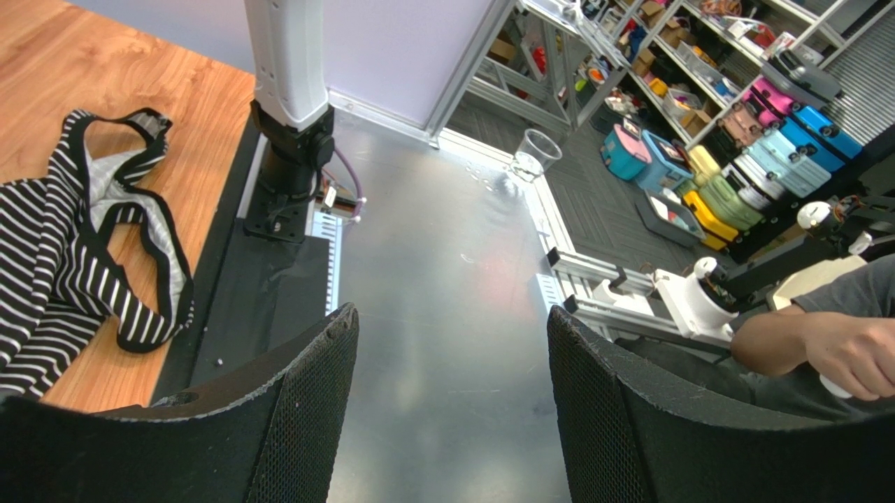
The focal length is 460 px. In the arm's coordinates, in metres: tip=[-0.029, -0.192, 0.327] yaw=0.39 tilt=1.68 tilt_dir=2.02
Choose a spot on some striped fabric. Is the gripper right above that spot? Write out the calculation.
Striped fabric: pixel (63, 281)
Where the gripper would land: below the picture
Error right in the picture ≈ -0.215 m
Error up in the picture ≈ 0.155 m
Picture right, in the arm's axes = (cos(yaw), sin(yaw)) = (cos(0.39), sin(0.39)) = (0.925, 0.380)
Picture up, in the arm's axes = (-sin(yaw), cos(yaw)) = (-0.380, 0.925)
Move = error right × picture right + error up × picture up = -0.215 × (0.925, 0.380) + 0.155 × (-0.380, 0.925) = (-0.258, 0.062) m
Goal = tip + move = (-0.029, -0.192) + (-0.258, 0.062) = (-0.287, -0.130) m
Distance to move = √((-0.258)² + 0.062²) = 0.265 m
Lined up (within 0.02 m)? 0.265 ≥ 0.02, so no
